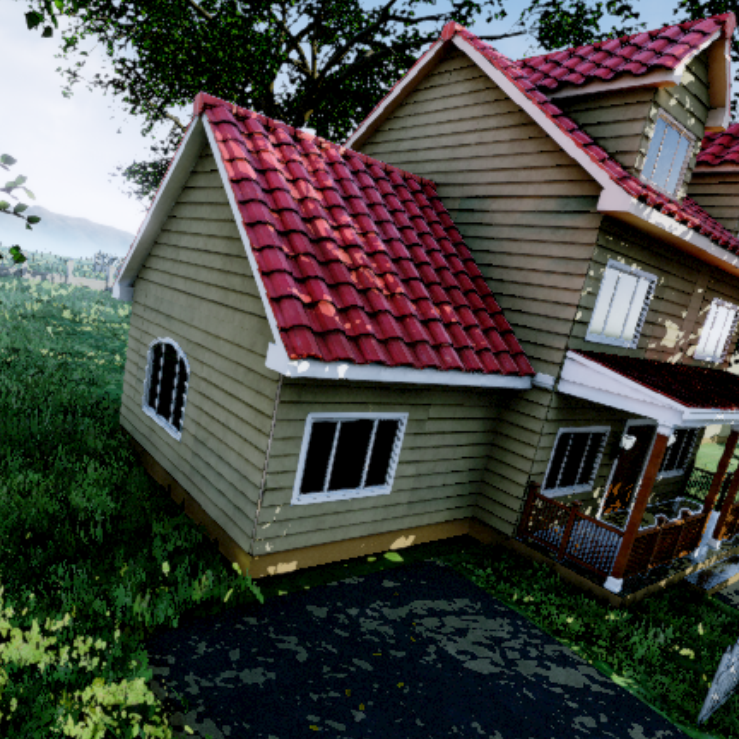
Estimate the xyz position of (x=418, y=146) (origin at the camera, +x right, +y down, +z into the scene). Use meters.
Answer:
(0.98, -4.83, 12.42)

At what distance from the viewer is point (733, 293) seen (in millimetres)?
13960

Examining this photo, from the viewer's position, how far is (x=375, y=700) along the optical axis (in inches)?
226

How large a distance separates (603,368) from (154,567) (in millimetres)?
7582

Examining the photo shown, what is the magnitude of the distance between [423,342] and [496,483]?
3.73 metres

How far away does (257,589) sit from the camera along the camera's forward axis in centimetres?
700

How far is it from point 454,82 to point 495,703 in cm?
1116

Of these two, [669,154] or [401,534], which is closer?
[401,534]

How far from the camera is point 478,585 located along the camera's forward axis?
28.8 ft

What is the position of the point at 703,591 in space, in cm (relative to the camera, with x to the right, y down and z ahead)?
(596, 402, 1031)

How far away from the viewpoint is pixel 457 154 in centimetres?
1161

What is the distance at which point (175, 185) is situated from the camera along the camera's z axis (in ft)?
31.3

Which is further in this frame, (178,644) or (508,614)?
(508,614)

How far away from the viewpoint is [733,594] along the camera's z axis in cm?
1087

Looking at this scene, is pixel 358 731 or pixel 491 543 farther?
pixel 491 543

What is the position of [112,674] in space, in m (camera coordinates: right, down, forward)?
(-2.48, 2.94, 4.87)

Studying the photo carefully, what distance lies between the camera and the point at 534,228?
10266mm

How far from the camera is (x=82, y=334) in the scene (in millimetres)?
23397

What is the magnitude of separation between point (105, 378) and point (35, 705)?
43.8 ft

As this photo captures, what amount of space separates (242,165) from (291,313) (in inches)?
106

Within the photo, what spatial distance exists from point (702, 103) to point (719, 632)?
351 inches

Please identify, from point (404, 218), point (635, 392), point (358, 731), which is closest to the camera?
point (358, 731)

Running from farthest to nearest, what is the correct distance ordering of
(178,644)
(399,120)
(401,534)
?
(399,120) → (401,534) → (178,644)
